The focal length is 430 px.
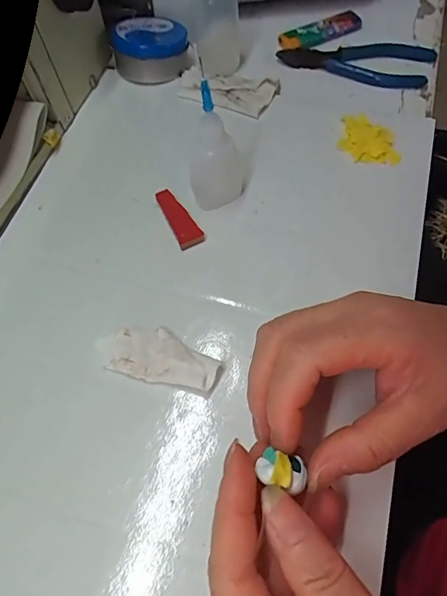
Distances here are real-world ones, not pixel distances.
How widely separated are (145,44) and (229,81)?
74mm

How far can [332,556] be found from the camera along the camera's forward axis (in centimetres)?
15.5

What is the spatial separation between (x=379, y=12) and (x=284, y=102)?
0.139 m

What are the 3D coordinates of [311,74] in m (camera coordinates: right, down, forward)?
(0.076, -0.194, 0.375)

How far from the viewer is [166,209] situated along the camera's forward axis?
303 millimetres

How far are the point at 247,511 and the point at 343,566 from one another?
37 millimetres

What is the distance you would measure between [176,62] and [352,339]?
0.307 m

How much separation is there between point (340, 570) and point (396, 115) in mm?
317

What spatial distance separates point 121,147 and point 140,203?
0.067 metres

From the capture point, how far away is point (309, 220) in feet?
0.988

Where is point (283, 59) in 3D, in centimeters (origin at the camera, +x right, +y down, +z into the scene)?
(5.3, -21.1, 38.3)

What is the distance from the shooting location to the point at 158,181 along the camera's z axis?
31.5 centimetres

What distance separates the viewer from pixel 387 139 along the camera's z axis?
318mm

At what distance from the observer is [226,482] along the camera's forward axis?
16.2 centimetres

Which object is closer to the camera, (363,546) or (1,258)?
(363,546)

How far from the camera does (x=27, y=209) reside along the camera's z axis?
12.32 inches

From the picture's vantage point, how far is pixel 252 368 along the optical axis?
7.92 inches

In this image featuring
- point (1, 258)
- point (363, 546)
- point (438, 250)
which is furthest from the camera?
point (438, 250)

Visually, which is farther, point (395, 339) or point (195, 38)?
point (195, 38)

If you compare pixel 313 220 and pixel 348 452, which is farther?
pixel 313 220

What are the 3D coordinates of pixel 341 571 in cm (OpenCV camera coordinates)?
(4.1, 9.6, 15.1)

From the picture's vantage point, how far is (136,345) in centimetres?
25.1

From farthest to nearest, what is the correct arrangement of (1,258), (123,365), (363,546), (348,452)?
(1,258) > (123,365) > (363,546) > (348,452)
